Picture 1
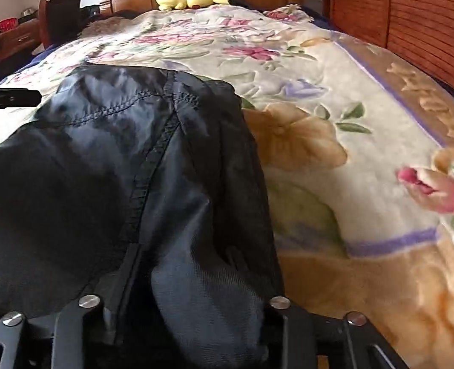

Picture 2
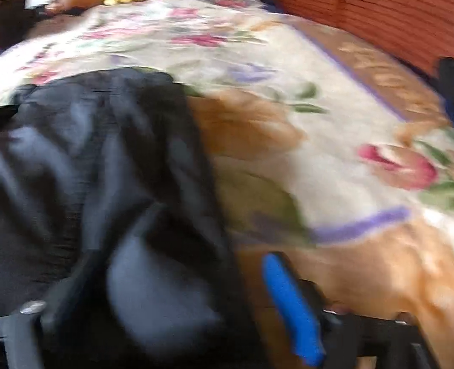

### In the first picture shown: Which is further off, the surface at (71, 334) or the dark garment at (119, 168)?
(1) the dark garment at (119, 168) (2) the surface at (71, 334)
(1) the dark garment at (119, 168)

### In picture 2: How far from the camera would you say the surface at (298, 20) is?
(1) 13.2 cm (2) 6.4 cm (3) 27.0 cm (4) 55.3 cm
(4) 55.3 cm

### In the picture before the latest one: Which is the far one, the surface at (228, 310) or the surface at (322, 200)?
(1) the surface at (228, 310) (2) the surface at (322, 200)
(2) the surface at (322, 200)

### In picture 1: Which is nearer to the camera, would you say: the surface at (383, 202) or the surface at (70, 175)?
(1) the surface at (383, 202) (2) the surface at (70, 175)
(2) the surface at (70, 175)

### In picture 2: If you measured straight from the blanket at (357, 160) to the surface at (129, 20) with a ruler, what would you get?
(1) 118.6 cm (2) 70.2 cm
(1) 118.6 cm

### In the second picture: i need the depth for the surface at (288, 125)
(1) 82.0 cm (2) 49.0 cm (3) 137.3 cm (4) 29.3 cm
(4) 29.3 cm

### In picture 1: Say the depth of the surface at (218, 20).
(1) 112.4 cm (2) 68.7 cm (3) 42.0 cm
(1) 112.4 cm

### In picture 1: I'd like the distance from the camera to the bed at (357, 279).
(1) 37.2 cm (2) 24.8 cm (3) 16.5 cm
(3) 16.5 cm

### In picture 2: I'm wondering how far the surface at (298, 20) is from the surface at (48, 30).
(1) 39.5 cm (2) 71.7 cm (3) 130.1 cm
(3) 130.1 cm

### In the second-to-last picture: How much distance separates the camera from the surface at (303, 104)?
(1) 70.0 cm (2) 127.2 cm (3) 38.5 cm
(3) 38.5 cm

